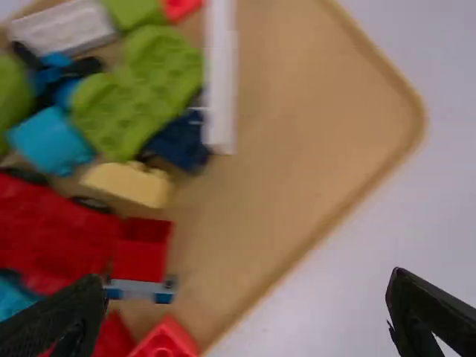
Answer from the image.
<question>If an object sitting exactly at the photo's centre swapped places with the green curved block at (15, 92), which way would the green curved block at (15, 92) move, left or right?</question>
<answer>right</answer>
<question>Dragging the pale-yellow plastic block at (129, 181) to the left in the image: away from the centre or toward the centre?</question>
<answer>away from the centre</answer>
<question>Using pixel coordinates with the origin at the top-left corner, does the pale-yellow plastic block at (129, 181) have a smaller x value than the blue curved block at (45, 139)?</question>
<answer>no</answer>
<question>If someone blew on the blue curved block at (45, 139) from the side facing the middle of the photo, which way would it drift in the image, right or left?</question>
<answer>left</answer>
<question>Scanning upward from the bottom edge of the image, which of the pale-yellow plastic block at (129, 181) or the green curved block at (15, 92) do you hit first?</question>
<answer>the pale-yellow plastic block</answer>
